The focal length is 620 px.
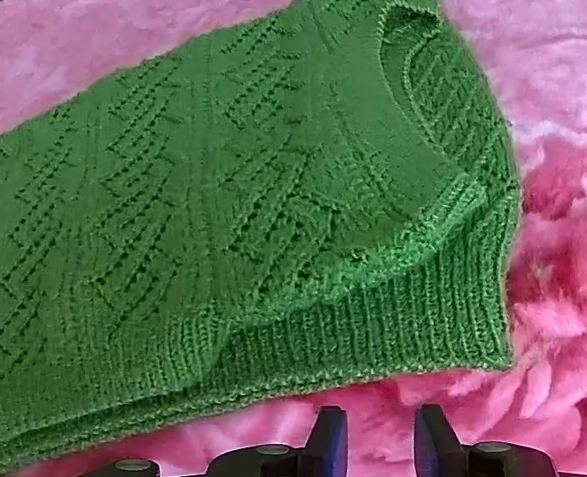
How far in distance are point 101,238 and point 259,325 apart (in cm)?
9.9

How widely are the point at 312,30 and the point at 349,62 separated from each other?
0.056 m

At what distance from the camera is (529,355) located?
22.8 centimetres

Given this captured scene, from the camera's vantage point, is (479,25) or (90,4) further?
(90,4)

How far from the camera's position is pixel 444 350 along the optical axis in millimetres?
215

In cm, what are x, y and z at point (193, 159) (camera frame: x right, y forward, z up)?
(-4.9, 30.5, 3.9)

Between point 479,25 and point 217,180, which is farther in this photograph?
point 479,25

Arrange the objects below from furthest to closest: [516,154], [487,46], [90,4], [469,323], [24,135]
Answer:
[90,4], [24,135], [487,46], [516,154], [469,323]

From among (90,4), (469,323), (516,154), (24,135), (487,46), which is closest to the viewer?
(469,323)

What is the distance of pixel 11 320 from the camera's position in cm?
27.6

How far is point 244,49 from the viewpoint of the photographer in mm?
377

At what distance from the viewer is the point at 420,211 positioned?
229 millimetres

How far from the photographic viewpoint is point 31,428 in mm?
235

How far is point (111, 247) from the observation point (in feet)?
0.915

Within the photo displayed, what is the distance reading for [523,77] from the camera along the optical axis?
0.301 m

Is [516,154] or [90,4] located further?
[90,4]

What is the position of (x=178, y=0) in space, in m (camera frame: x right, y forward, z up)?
(-0.119, 0.590, 0.235)

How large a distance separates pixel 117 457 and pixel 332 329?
0.108 m

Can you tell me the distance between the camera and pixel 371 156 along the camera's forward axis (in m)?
0.257

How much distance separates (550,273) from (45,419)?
0.677 feet

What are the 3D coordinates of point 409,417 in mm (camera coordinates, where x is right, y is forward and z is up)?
(45, 237, -70)

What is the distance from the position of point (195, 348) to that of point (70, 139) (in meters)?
0.200

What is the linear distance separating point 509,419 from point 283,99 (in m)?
0.192
